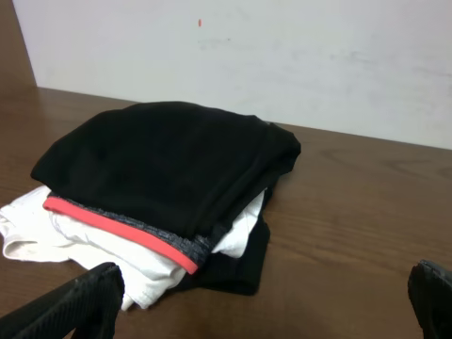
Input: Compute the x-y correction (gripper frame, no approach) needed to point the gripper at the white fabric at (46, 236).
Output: 20.0 centimetres left, 10.3 centimetres down
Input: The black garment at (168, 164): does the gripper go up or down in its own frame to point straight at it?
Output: down
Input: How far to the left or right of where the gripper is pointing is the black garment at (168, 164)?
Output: 9.0 centimetres left
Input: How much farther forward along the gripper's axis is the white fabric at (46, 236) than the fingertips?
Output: 14.8 centimetres
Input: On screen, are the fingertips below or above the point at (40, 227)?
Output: below
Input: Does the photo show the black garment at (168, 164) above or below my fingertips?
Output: above
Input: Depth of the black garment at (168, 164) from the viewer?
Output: 27.5 centimetres
